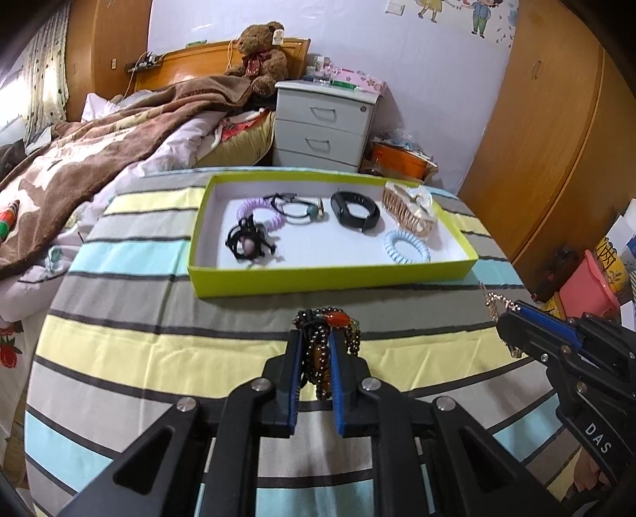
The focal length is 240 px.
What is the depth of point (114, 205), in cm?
24.9
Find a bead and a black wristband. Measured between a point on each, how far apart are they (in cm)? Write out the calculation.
Bead: at (338, 320), depth ≈ 12.2 cm
Black wristband: at (341, 198), depth ≈ 27.2 cm
Offset in the image plane ≈ 11.2 cm
Depth offset = 27.2 - 12.2 = 15.0 cm
Straight-line distance = sqrt(offset in the image plane^2 + depth offset^2) = sqrt(11.2^2 + 15.0^2) = 18.7 cm
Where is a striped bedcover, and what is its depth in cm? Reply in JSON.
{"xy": [129, 340], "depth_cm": 14.5}
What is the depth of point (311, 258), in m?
0.226
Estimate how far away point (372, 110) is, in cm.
75.8
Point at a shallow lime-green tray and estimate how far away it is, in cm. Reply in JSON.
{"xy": [210, 282], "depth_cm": 16.9}
